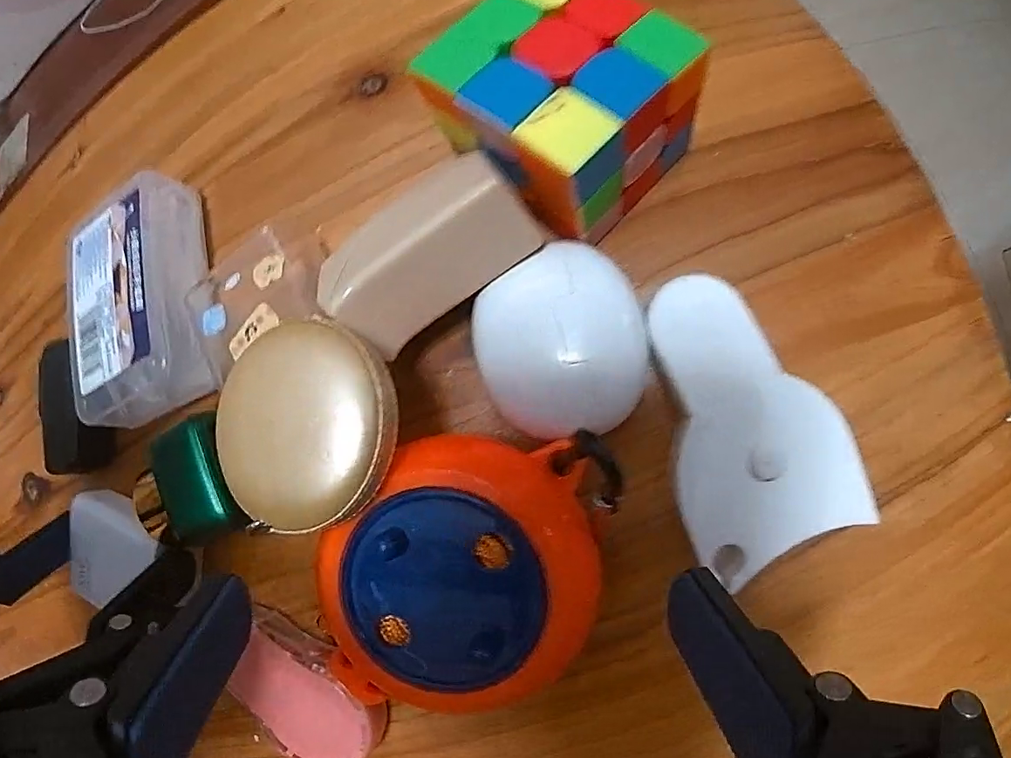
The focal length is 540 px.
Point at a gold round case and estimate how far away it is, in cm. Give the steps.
Position in the image: (304, 415)
Edge pixels: (307, 320), (307, 531)
Size in pixels = 531 - 320 = 211 px
True size: about 5.1 cm
Depth = focal length * true size / size in pixels = 540 * 5.1 / 211 = 13.1 cm
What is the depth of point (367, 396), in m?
0.121
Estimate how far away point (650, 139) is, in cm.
11.4
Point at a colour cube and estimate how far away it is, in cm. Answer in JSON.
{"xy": [576, 85], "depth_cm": 9.9}
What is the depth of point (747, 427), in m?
0.121
